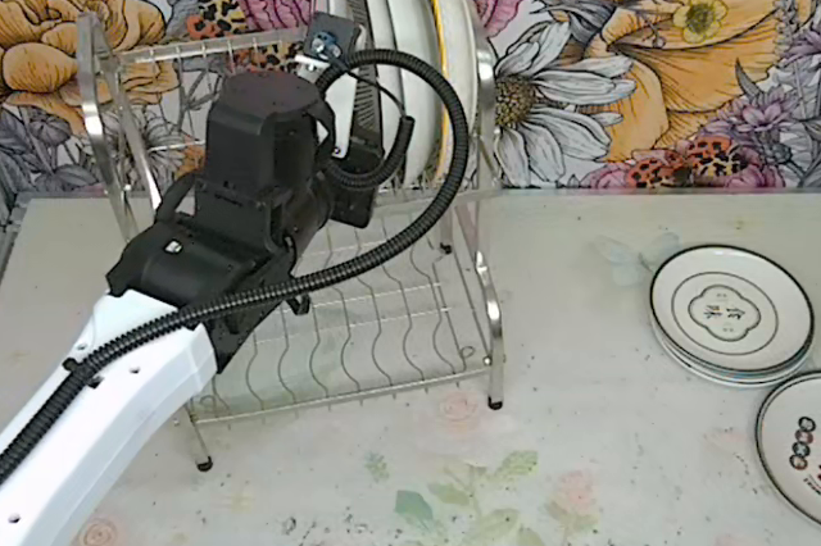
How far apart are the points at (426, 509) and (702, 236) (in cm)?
50.6
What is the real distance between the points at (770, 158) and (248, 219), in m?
0.874
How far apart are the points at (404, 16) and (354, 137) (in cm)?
12.7
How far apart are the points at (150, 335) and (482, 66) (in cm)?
39.1
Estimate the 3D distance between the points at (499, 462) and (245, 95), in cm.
55.0
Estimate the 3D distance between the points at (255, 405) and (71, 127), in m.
0.464
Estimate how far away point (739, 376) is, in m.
1.041
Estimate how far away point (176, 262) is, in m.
0.554
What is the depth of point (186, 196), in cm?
59.6
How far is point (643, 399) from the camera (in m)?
1.049
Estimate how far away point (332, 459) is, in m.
0.999
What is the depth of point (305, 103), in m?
0.569
